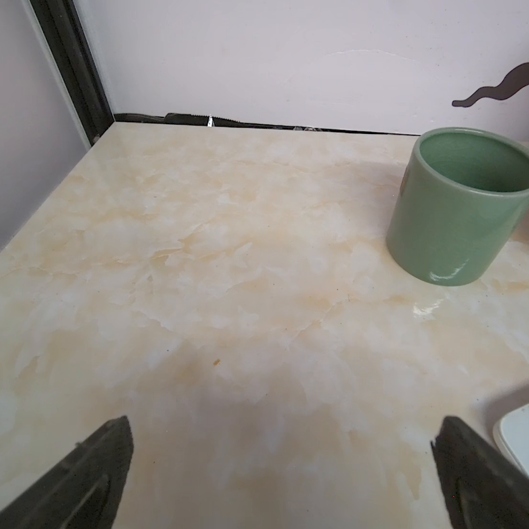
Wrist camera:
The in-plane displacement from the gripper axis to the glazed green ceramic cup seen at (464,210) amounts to 112 millimetres to the right and 25 millimetres up.
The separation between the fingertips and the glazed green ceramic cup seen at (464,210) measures 167 millimetres.
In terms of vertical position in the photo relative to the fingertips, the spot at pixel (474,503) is further down.
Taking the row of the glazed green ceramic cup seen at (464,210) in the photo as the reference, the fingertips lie below it.
